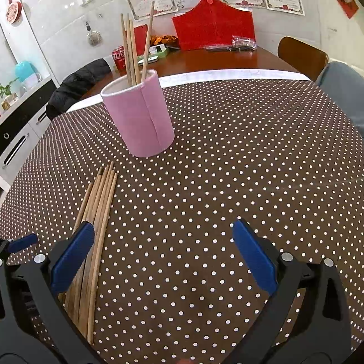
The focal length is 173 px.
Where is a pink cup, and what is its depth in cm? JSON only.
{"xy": [141, 115], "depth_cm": 20.5}
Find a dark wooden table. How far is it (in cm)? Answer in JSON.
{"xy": [219, 61], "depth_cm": 48.6}
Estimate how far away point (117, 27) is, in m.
0.781
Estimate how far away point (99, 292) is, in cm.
14.4
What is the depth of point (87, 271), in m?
0.161
